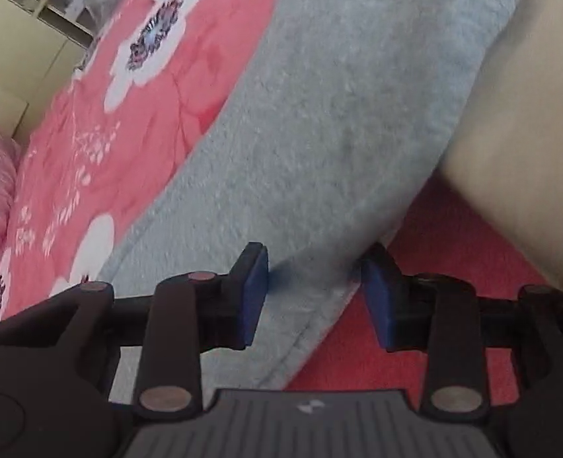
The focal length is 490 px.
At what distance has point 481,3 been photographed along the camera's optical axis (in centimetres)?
11.5

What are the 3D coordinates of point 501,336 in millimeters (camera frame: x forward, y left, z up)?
(92, -44, -23)

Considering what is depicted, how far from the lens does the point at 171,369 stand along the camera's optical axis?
72 millimetres

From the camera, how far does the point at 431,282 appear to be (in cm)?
10.4

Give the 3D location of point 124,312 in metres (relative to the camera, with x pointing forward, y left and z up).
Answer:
(0.097, 0.032, -0.018)

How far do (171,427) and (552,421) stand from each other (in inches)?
1.89

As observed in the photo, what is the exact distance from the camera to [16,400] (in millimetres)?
58

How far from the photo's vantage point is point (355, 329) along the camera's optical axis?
7.20 inches

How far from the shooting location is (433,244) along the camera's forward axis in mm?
169

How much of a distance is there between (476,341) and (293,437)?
0.126ft

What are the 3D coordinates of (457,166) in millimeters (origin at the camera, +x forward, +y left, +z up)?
(131, -49, 17)

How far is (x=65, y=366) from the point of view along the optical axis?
0.067m

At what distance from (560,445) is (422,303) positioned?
0.181 ft

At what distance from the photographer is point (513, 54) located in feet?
0.402

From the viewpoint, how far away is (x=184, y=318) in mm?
87

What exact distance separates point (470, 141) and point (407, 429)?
3.69 inches

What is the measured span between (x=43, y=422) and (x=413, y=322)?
2.83 inches
